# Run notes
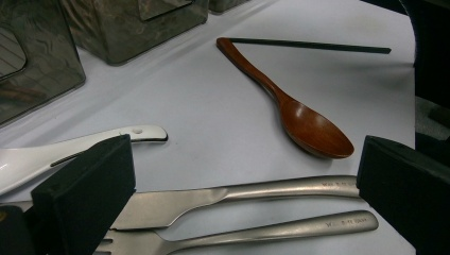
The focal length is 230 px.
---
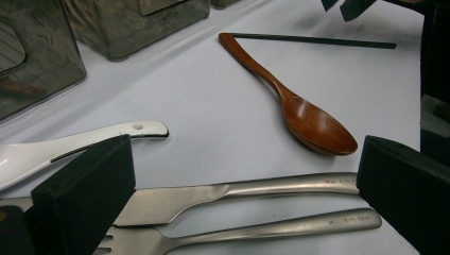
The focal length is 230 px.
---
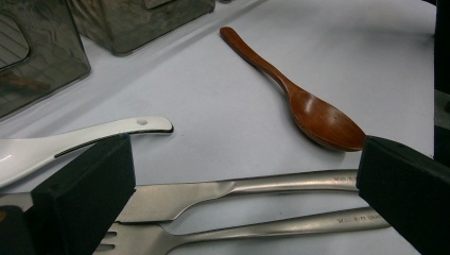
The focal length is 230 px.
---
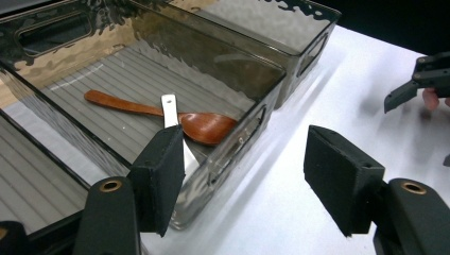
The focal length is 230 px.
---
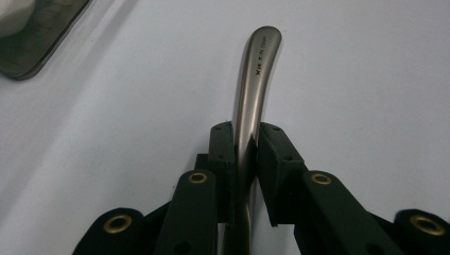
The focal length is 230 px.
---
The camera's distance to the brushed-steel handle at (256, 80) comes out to 11.1 cm.
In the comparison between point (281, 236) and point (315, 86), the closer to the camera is point (281, 236).
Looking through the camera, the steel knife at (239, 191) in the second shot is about 13.9 cm away.
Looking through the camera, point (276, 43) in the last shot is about 12.9 cm away.
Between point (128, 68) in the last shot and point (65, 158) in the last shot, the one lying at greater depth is point (128, 68) in the last shot.
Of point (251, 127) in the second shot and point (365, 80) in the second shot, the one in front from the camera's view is point (251, 127) in the second shot.
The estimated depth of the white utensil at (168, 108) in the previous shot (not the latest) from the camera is 24.5 cm.
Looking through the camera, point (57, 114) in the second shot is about 16.3 cm away.
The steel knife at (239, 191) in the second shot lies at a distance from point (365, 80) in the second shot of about 20.7 cm.
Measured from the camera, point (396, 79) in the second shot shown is 26.5 cm away.
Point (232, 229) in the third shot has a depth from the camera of 12.2 cm.
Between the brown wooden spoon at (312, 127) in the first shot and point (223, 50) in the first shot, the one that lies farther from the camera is point (223, 50) in the first shot.
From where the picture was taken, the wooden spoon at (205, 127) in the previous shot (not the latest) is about 23.7 cm away.
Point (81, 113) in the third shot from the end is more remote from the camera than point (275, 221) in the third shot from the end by 3.4 cm.
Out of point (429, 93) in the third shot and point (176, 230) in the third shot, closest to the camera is point (176, 230) in the third shot.
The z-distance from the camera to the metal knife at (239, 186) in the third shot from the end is 13.7 cm.
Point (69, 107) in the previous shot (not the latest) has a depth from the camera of 25.6 cm.
